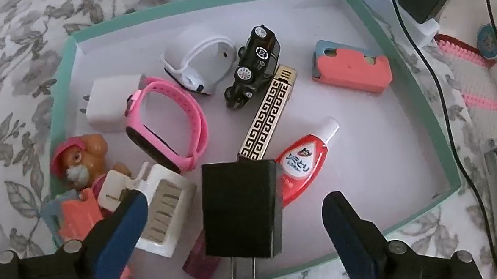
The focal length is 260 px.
<question>Numbering the items starting from the image's right edge, which gets number 1, the black toy car or the white charger cube at (109, 96)?
a) the white charger cube
b) the black toy car</question>
<answer>b</answer>
<question>Moving sideways at a steady speed, the white charger cube at (109, 96) would exit the picture slowest by heading which way, right or left?
a) right
b) left</question>
<answer>a</answer>
